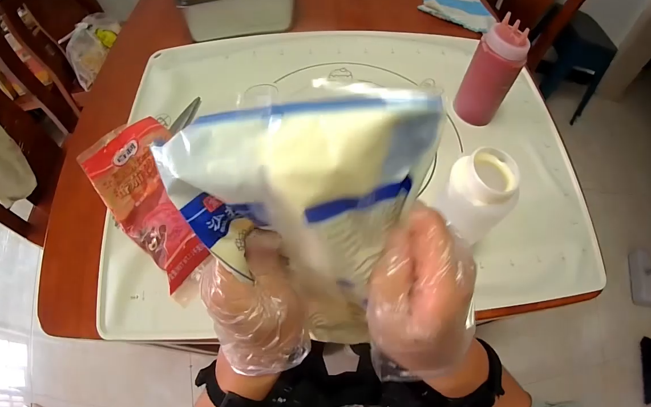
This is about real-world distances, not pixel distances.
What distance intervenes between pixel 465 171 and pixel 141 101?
0.495 m

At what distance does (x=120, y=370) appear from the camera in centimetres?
98.8

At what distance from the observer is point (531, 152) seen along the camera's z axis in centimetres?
47.7

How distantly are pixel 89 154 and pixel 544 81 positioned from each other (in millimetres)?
1878

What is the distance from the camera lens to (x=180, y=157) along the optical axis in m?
0.147

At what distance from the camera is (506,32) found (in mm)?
368

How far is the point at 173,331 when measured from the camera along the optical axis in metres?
0.349

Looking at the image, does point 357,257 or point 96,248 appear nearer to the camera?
point 357,257

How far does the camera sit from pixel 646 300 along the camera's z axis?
1.095 m

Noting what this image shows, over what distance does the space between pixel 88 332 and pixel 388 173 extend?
422mm

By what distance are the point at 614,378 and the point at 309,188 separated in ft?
5.600

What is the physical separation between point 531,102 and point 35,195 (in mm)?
1279

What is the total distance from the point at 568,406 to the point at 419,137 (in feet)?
0.986

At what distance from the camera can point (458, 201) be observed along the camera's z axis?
29.6 cm

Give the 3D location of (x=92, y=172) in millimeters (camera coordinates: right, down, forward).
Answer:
(-323, -52, 409)

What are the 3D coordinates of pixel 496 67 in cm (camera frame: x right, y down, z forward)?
(21.5, -18.3, 39.1)

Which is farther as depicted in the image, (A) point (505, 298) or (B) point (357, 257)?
(A) point (505, 298)

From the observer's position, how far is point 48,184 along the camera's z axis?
810mm

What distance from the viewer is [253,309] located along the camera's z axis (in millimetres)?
194

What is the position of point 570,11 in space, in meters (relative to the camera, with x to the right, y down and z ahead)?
(0.931, -0.804, 0.978)
